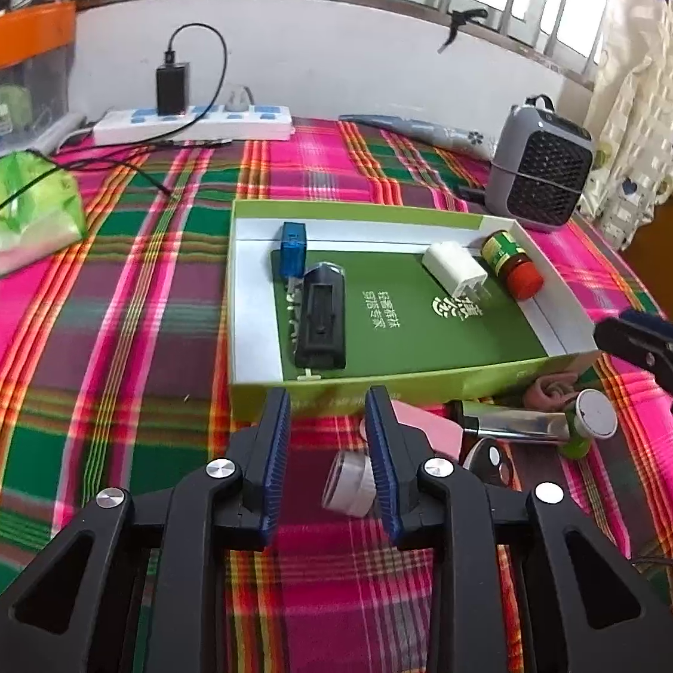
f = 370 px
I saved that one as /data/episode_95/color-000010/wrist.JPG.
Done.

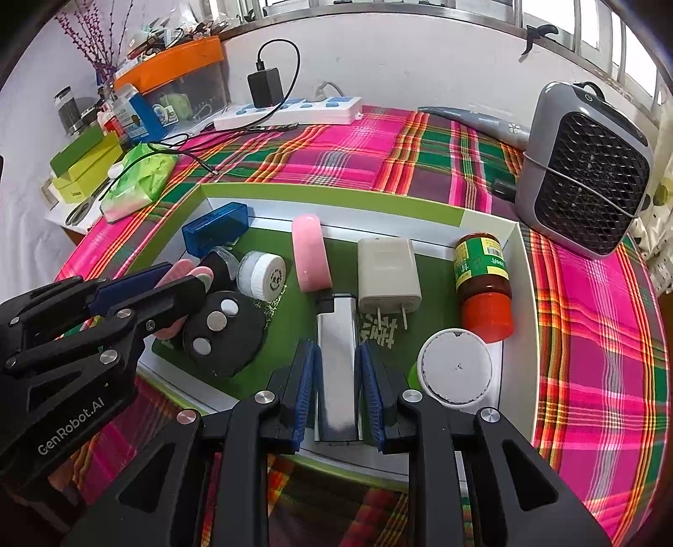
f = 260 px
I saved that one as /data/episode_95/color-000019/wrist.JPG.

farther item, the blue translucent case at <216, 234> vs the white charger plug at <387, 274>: blue translucent case
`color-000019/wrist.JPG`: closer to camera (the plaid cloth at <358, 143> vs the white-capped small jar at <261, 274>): white-capped small jar
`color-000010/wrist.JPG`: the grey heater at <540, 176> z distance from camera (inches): 12.2
